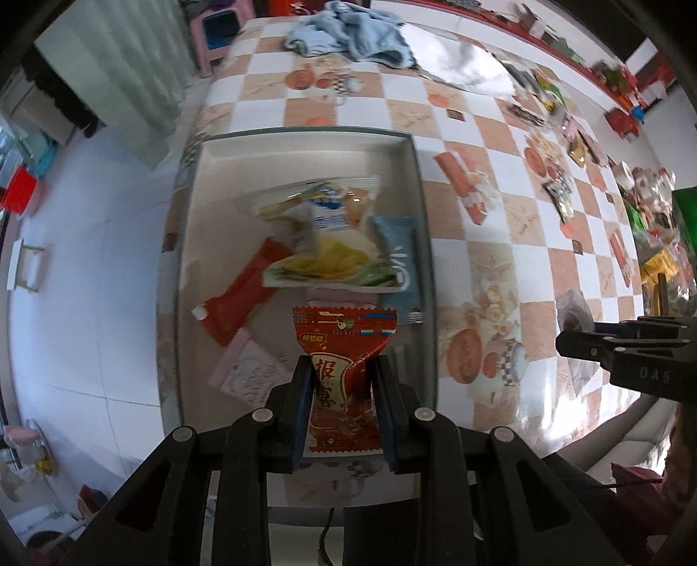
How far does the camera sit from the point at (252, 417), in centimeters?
7.5

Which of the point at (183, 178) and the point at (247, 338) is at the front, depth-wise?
point at (247, 338)

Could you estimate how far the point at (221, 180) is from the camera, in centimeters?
21.9

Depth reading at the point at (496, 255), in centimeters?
23.5

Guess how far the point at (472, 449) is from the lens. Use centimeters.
6.4

